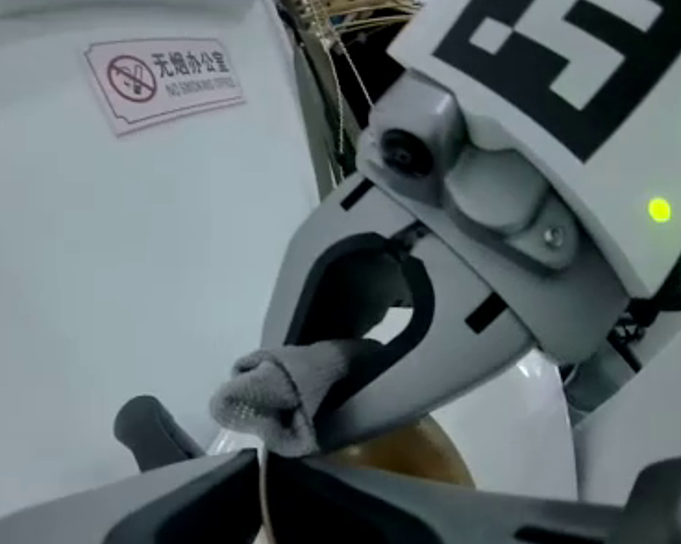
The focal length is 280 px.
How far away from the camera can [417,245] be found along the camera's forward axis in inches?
4.68

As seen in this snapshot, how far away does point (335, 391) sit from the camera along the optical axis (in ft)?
0.371

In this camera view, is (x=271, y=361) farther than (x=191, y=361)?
No

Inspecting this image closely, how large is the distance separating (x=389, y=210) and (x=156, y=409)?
20.0 cm

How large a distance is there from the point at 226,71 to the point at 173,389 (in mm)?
487

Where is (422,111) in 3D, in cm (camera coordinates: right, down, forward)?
(2.8, -5.2, 8.9)

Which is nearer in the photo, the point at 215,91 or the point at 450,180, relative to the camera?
the point at 450,180

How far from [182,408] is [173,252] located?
0.645 ft

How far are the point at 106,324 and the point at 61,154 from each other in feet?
0.586

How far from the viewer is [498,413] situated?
33.1 centimetres

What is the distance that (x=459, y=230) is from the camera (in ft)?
0.364

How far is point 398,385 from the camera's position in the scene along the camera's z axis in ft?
0.350

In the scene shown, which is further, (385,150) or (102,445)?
(102,445)

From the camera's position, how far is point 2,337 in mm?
117

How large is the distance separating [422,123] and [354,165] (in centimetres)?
51.9

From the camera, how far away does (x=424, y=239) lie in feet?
0.389

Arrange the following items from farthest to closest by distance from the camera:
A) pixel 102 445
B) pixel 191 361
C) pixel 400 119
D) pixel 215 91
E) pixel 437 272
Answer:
pixel 215 91, pixel 191 361, pixel 102 445, pixel 437 272, pixel 400 119

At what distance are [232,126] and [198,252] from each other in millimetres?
214

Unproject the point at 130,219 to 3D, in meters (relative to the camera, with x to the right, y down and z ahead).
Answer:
(-0.218, -0.065, 0.244)

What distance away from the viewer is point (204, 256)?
333mm

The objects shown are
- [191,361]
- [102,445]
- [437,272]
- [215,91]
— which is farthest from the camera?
[215,91]

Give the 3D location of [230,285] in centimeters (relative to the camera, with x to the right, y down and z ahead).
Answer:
(-15.3, 1.7, 37.0)

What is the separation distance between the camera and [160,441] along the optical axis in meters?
0.136
